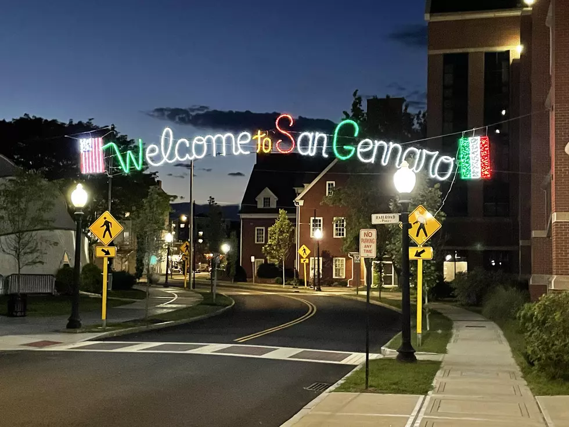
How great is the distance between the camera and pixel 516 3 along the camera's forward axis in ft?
151

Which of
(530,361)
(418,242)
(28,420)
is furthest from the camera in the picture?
(418,242)

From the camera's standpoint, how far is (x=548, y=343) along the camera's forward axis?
1159cm

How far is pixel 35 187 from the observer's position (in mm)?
31031

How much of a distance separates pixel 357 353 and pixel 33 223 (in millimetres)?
18403

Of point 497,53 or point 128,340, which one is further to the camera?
point 497,53

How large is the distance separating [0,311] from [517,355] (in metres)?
19.3

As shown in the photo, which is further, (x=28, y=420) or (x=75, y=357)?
(x=75, y=357)

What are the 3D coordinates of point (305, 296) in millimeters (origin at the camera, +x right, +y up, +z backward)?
(1299, -5091, -42812)

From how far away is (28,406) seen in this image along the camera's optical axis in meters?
9.63

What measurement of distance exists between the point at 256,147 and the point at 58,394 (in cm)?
1108

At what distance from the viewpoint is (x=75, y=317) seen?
20.5m

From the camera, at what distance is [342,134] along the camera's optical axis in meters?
38.9

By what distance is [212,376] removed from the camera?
12742 millimetres

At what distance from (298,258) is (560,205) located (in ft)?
136

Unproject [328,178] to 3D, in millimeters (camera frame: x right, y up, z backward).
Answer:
(3767, 3004, -59219)

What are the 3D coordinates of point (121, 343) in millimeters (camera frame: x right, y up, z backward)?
(-4236, -3370, -18094)

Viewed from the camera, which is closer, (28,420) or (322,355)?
(28,420)

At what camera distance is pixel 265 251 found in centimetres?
6088

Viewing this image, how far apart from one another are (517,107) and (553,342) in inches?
1337

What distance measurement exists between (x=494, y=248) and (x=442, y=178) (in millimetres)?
25411

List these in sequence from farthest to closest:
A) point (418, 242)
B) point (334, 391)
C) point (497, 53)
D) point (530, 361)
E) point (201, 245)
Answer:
point (201, 245)
point (497, 53)
point (418, 242)
point (530, 361)
point (334, 391)

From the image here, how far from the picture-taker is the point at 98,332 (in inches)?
803
